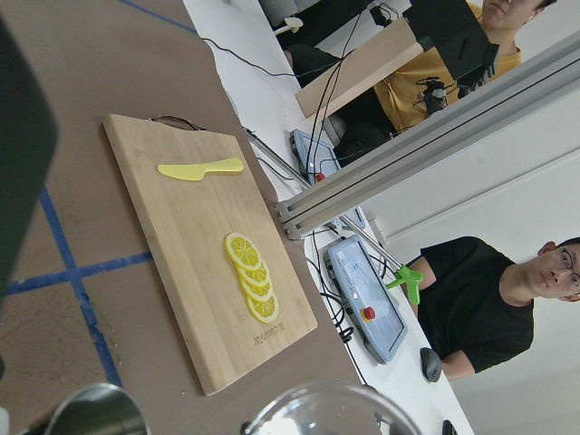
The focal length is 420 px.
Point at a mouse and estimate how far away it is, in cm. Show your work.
Pixel: (431, 366)
Edge pixels: (431, 349), (431, 381)
Apparent size = 381 - 349 = 32 px
True size ~ 9.1 cm
Depth = focal length * true size / apparent size = 420 * 9.1 / 32 = 119.4 cm
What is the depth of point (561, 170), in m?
2.132
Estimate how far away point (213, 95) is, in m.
0.720
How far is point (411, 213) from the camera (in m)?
2.506
